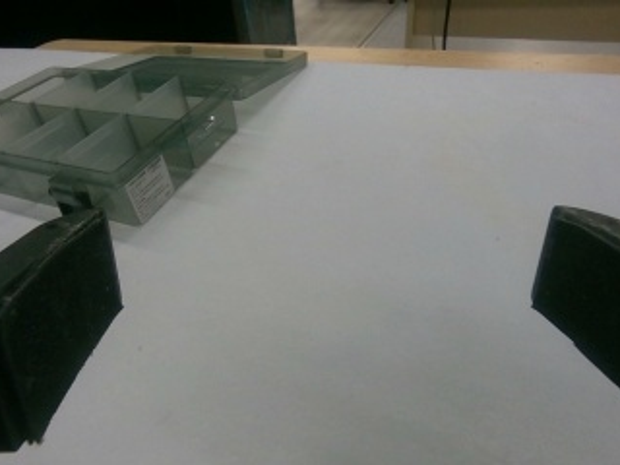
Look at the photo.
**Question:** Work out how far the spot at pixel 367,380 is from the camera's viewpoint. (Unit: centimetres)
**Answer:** 16.8 cm.

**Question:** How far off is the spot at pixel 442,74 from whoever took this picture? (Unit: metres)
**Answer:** 0.378 m.

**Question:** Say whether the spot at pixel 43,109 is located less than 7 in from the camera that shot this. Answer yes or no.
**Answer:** No.

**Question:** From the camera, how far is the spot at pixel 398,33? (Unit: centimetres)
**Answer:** 252.7 cm.

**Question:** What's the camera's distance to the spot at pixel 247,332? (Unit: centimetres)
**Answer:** 19.0 cm.

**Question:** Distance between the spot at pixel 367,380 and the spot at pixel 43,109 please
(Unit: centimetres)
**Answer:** 31.3 cm.

